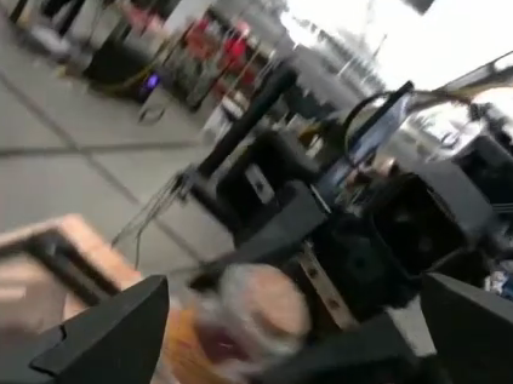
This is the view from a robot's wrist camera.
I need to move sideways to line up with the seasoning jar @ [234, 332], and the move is 19 millimeters to the left.
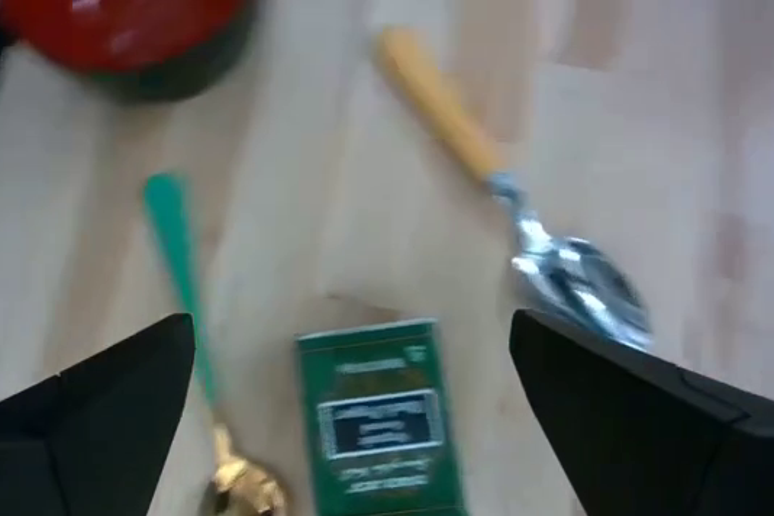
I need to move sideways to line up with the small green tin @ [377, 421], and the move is 12 millimeters to the right.
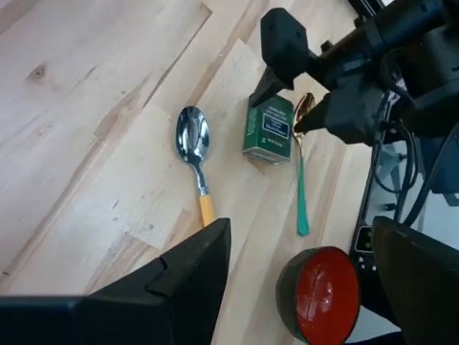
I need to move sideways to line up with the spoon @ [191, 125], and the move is 97 millimeters to the left.
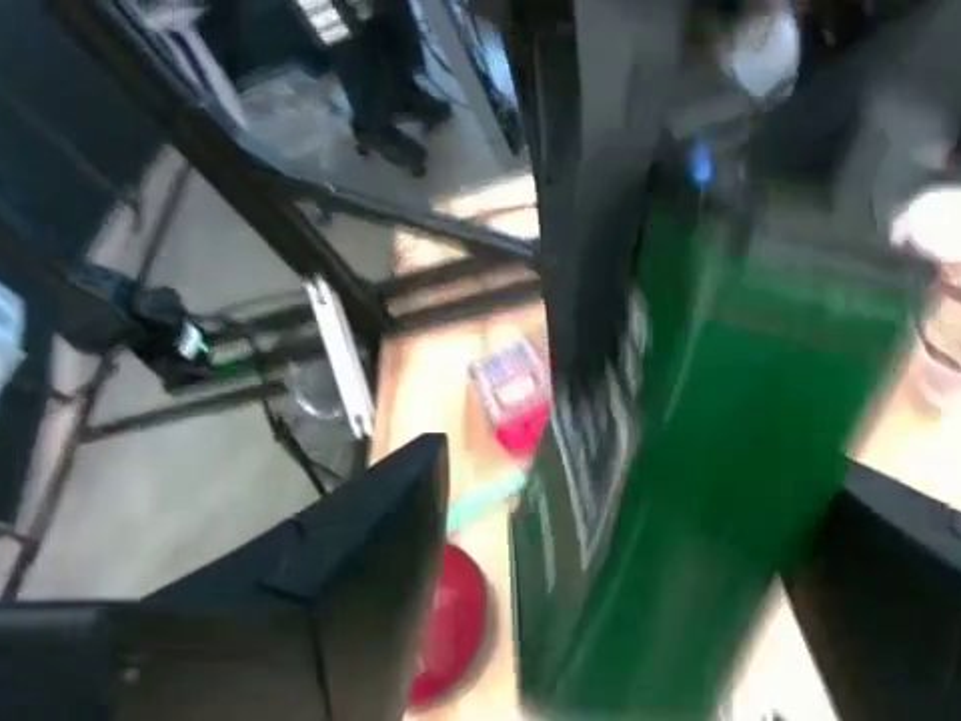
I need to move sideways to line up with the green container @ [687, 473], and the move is 6 millimeters to the right.
